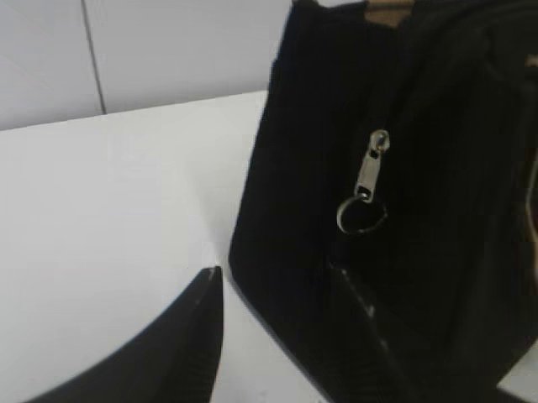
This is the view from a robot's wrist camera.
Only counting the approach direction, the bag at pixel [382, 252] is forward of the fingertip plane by 2.2 in.
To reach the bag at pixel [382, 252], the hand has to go right.
